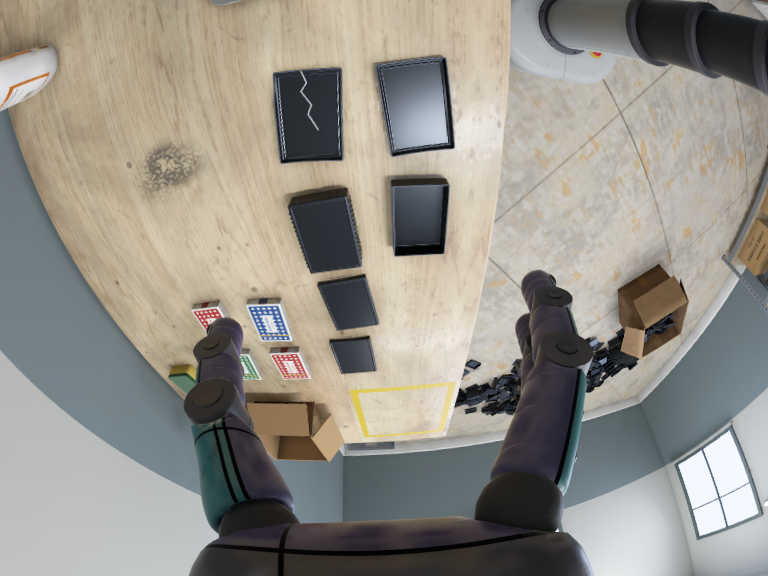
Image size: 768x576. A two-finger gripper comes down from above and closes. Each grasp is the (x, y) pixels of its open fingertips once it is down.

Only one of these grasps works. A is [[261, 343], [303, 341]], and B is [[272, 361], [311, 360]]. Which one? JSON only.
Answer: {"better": "B", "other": "misses"}

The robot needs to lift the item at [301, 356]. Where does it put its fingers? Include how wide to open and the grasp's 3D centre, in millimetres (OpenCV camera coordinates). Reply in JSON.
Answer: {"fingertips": [[261, 347], [310, 350]], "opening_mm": 89, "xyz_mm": [-173, 108, 534]}

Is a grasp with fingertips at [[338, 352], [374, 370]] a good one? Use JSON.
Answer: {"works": false, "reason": "too_narrow"}

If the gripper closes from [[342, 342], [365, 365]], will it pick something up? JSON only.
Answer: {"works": false, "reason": "too_narrow"}

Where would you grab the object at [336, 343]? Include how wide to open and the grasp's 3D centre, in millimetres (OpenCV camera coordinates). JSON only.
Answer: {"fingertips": [[330, 357], [380, 353]], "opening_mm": 90, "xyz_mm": [-52, 121, 555]}

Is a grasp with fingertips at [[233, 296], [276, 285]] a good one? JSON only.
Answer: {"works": false, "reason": "misses"}

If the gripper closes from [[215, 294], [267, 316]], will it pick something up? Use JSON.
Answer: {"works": false, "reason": "finger_hits_object"}

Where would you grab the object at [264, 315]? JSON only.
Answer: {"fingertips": [[244, 305], [297, 325]]}

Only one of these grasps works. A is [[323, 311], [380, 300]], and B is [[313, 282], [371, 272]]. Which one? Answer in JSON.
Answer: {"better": "A", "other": "off_balance"}

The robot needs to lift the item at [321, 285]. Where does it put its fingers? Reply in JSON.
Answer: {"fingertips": [[321, 308], [380, 298]]}

